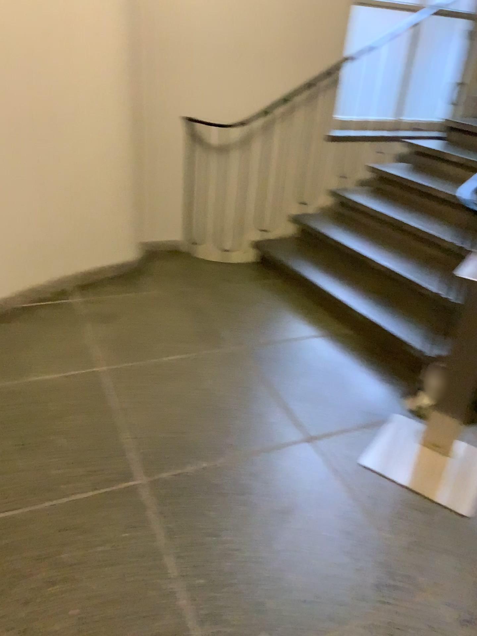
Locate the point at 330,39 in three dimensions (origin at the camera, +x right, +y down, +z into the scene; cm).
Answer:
(64, -188, 364)

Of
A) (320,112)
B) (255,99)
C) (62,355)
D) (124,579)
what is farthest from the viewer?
(320,112)

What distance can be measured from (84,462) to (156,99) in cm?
237

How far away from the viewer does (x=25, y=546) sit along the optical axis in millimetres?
1558

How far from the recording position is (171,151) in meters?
3.52

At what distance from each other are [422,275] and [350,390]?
34.9 inches

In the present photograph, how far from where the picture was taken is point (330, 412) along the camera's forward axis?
2.27m

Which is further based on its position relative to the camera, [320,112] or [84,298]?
[320,112]

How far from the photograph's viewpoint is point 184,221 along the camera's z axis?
3.78m

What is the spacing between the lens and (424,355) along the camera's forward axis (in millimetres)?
2533

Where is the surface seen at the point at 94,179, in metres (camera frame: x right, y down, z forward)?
(-0.82, -0.76, 3.01)

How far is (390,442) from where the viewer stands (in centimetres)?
211

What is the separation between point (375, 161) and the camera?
13.6ft

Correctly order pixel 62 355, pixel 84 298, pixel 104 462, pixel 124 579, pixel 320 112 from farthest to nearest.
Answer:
pixel 320 112
pixel 84 298
pixel 62 355
pixel 104 462
pixel 124 579

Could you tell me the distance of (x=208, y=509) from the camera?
5.71 ft

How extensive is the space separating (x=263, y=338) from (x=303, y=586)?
143 centimetres

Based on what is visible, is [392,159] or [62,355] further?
[392,159]

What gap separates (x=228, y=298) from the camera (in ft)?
10.5

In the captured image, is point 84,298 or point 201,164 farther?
point 201,164

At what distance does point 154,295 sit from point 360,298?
47.3 inches

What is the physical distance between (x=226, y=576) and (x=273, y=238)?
2710 mm

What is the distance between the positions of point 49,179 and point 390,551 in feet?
7.72

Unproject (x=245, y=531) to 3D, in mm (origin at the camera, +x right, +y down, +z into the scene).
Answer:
(27, 702, 1675)
